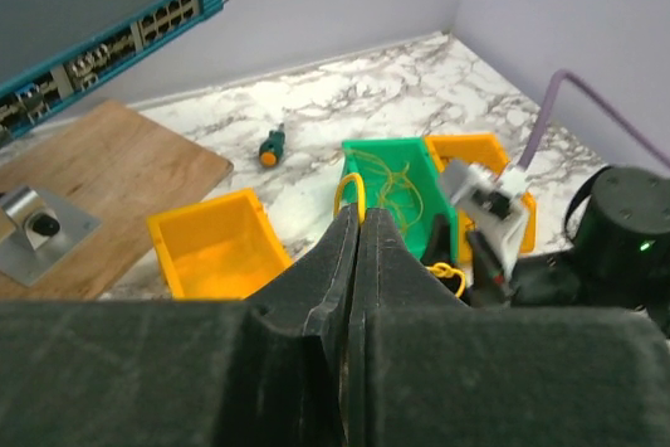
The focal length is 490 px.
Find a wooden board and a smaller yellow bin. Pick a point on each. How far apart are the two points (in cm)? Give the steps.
Wooden board: pixel (121, 165), depth ≈ 64.8 cm
Smaller yellow bin: pixel (218, 247), depth ≈ 60.6 cm
Gap across the image ≈ 17.5 cm
Depth gap = 64.8 − 60.6 = 4.2 cm
Straight-line distance = √(gap across the image² + depth gap²) = √(17.5² + 4.2²) = 18.0 cm
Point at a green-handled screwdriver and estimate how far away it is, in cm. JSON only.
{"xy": [272, 151], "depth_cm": 69.7}
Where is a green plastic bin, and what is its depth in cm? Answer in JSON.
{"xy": [405, 152], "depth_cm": 70.2}
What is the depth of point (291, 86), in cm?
85.6
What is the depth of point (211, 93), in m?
0.801
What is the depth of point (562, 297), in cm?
34.7
